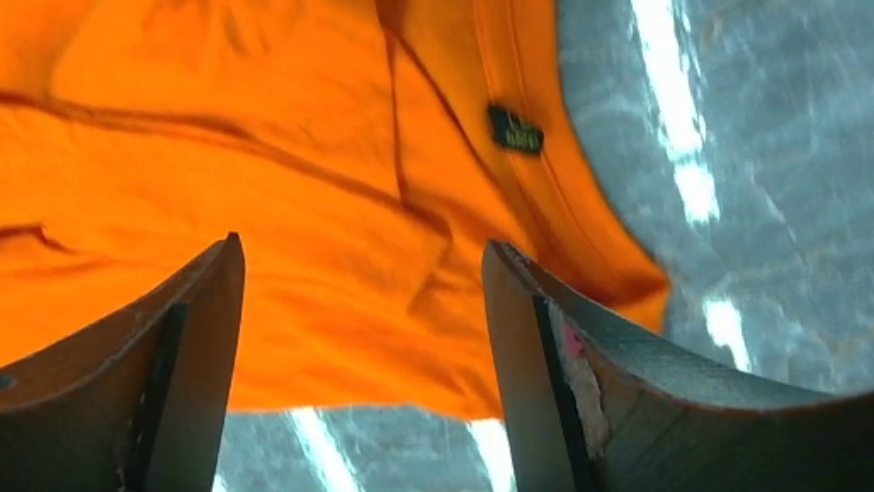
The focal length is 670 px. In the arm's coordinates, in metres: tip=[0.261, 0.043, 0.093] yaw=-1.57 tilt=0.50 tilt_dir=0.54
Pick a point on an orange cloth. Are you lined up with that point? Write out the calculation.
Orange cloth: pixel (262, 45)
Where the gripper would land: (428, 129)
Gap right in the image ~ -0.049 m
Gap up in the image ~ 0.028 m
Image right, in the arm's axes = (cos(yaw), sin(yaw)) = (cos(-1.57), sin(-1.57)) = (0.001, -1.000)
Image up, in the arm's axes = (-sin(yaw), cos(yaw)) = (1.000, 0.001)
Move = gap right * image right + gap up * image up = -0.049 * (0.001, -1.000) + 0.028 * (1.000, 0.001) = (0.028, 0.049) m
Goal = tip + move = (0.261, 0.043) + (0.028, 0.049) = (0.289, 0.092) m
Length of the move = sqrt(0.028**2 + 0.049**2) = 0.056 m
Lined up (within 0.02 m)? 0.056 >= 0.02, so no
